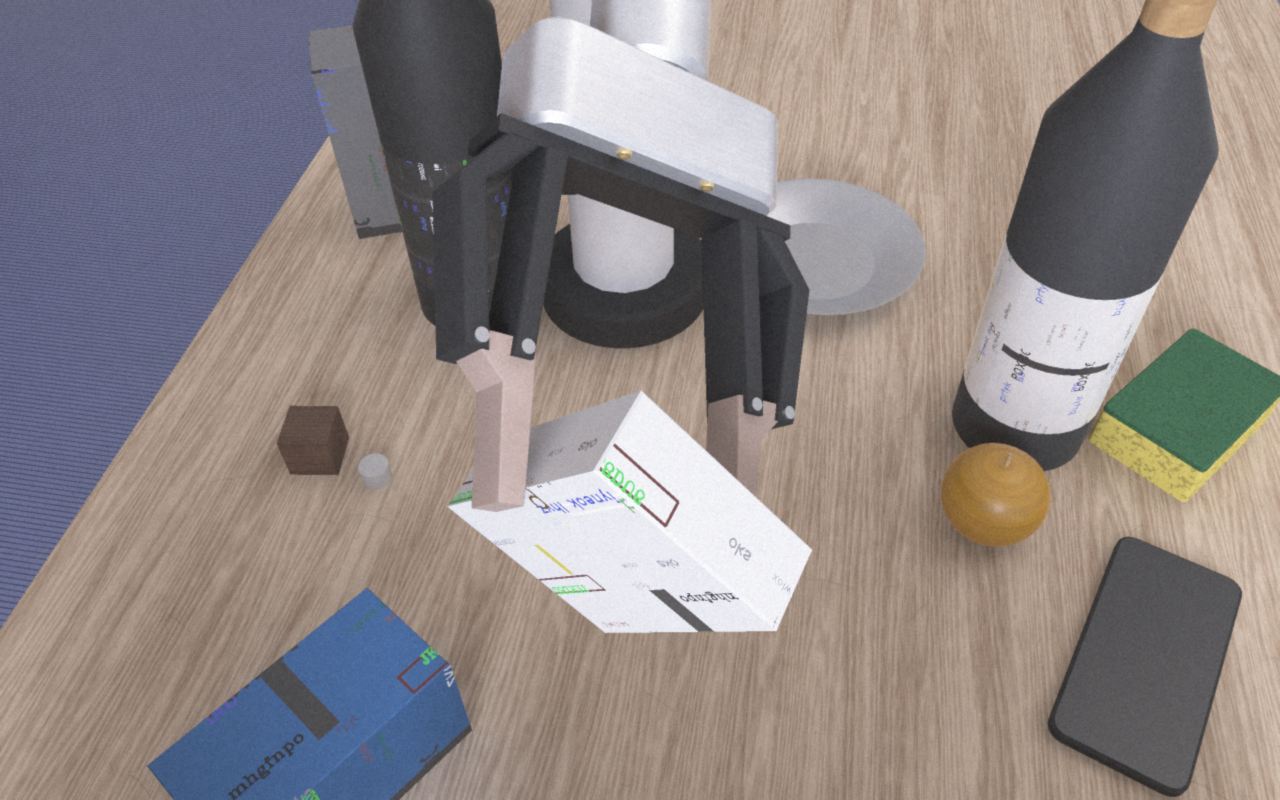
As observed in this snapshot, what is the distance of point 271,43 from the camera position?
2.42 metres

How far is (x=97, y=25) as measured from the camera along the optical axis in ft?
8.18

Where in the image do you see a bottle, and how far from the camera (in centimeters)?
(1091,237), 54.0 centimeters

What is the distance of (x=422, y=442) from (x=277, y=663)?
22.3 centimetres

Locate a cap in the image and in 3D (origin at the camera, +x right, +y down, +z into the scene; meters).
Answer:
(375, 471), at (-0.175, 0.047, 0.677)

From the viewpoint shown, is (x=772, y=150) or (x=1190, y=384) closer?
(x=772, y=150)

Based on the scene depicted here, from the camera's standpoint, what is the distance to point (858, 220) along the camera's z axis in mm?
848

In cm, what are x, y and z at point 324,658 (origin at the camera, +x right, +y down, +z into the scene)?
(-15.9, 13.0, 51.6)

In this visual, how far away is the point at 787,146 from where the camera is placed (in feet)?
3.07

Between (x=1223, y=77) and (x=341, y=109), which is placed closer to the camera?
(x=341, y=109)

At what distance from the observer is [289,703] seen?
50.1 cm

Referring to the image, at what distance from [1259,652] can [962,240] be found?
38.4cm

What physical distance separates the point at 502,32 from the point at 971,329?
604 mm

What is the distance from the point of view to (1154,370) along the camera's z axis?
27.16 inches

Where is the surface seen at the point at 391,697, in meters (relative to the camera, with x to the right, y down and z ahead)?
(-0.121, 0.145, 0.502)

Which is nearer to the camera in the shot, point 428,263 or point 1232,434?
point 1232,434

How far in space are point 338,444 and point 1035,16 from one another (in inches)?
33.53

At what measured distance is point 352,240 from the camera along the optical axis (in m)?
0.86

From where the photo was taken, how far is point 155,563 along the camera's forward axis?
2.131ft
